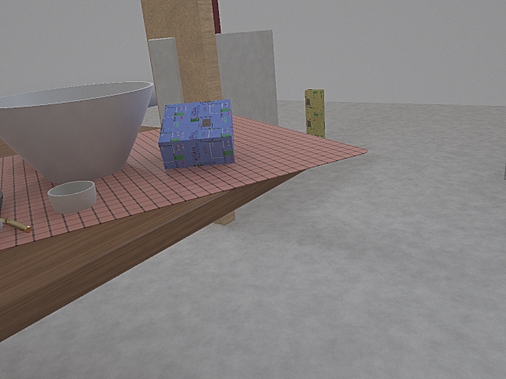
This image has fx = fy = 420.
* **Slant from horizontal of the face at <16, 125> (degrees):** 64
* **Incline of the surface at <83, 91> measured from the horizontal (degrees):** 69
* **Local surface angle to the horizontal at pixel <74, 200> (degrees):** 87
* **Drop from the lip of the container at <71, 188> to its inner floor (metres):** 0.020
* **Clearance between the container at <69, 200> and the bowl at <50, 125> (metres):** 0.048
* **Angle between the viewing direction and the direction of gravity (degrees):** 70
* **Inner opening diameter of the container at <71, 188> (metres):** 0.046
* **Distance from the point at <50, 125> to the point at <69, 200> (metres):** 0.101
